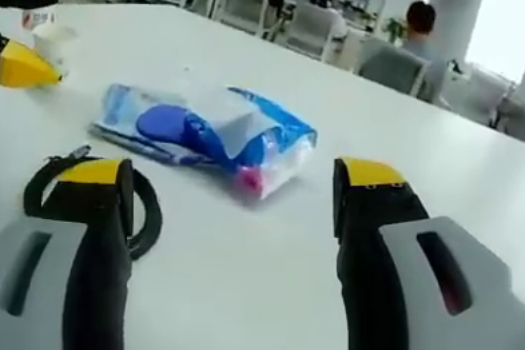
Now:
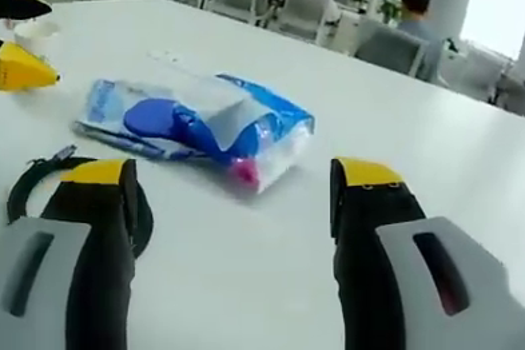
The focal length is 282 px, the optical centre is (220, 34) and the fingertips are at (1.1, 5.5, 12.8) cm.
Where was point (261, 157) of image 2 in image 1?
[266, 166]
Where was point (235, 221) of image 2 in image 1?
[241, 226]
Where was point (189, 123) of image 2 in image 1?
[199, 131]
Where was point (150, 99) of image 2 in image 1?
[162, 105]
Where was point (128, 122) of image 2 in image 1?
[141, 126]
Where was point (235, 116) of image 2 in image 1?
[244, 127]
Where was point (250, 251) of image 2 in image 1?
[253, 253]
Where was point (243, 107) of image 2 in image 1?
[252, 119]
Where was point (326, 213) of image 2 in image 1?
[329, 215]
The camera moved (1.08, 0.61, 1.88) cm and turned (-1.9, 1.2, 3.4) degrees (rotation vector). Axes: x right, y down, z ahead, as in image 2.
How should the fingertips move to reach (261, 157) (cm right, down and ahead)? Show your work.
Match in image 1: (266, 166)
Lens distortion: too large to triangulate
Depth by eye ≈ 25.1 cm
Right of the camera ≈ 3.9 cm
Down from the camera ≈ 11.9 cm
Offset = (right, down, depth) − fingertips = (3.9, 11.9, 25.1) − (1.1, 5.5, 12.8) = (2.8, 6.4, 12.3) cm
Between the fingers? no
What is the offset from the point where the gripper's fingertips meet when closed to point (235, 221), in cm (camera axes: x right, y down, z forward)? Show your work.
Match in image 1: (241, 226)
Lens distortion: too large to triangulate
Depth by eye ≈ 21.8 cm
Right of the camera ≈ 1.4 cm
Down from the camera ≈ 17.3 cm
Offset = (right, down, depth) − fingertips = (1.4, 17.3, 21.8) − (1.1, 5.5, 12.8) = (0.3, 11.8, 9.0) cm
Between the fingers? no
